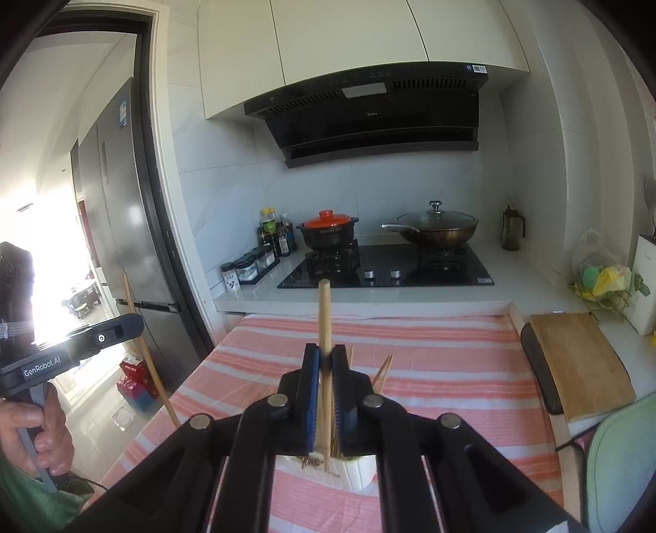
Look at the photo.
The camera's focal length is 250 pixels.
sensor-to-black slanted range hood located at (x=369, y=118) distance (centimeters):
83.6
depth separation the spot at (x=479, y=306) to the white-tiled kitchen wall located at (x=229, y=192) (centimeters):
40.0
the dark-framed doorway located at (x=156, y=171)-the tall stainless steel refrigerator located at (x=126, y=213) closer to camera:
dark-framed doorway
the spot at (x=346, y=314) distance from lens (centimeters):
75.1
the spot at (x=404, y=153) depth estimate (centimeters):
100.0
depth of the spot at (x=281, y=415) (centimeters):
7.2
